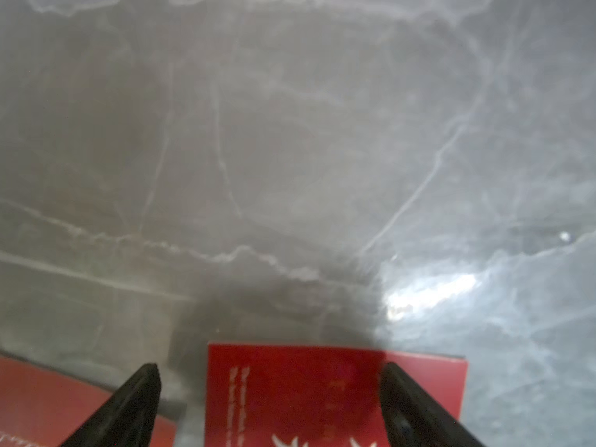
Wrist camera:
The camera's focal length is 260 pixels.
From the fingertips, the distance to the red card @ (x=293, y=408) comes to 0.7 in.
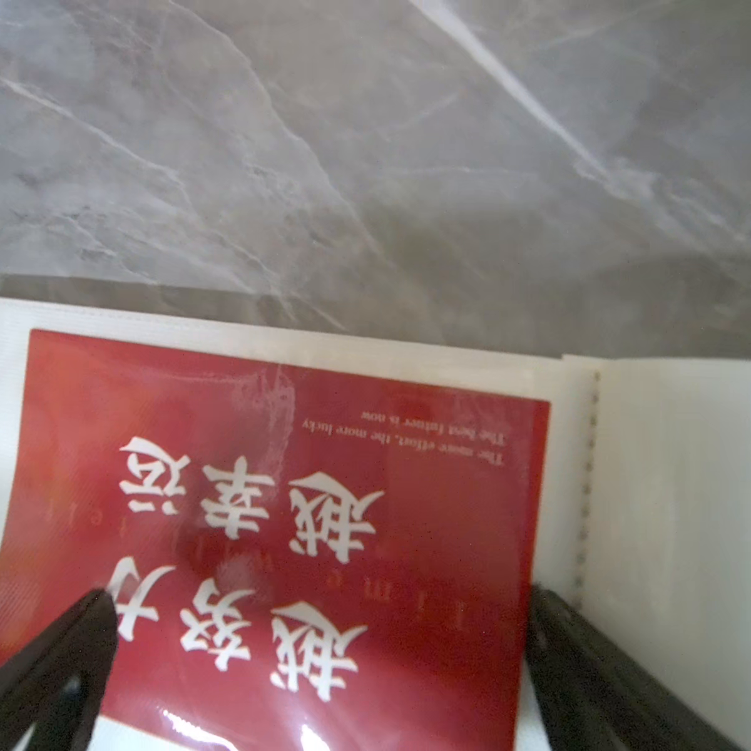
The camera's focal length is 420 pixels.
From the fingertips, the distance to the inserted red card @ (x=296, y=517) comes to 0.8 in.
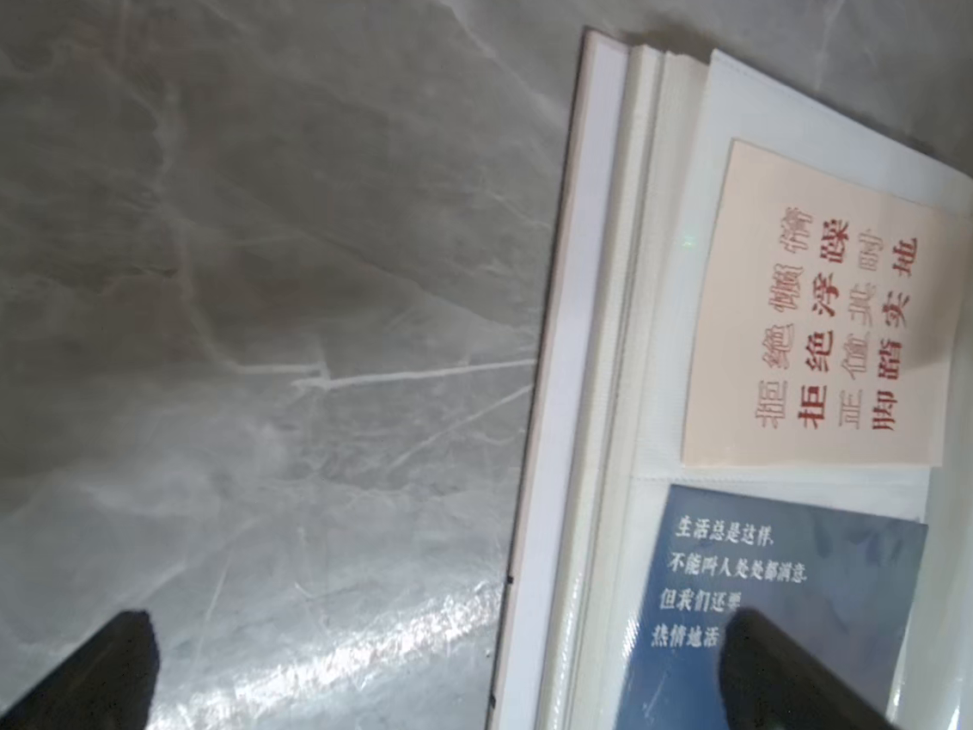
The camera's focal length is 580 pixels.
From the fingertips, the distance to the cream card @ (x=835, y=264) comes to 7.7 in.
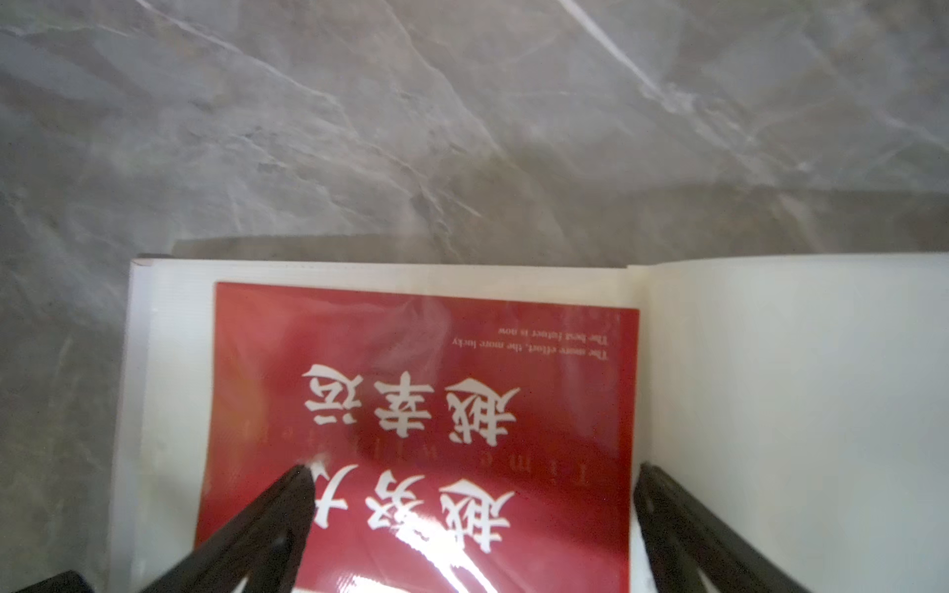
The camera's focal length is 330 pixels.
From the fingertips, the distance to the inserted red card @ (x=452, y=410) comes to 0.8 in.
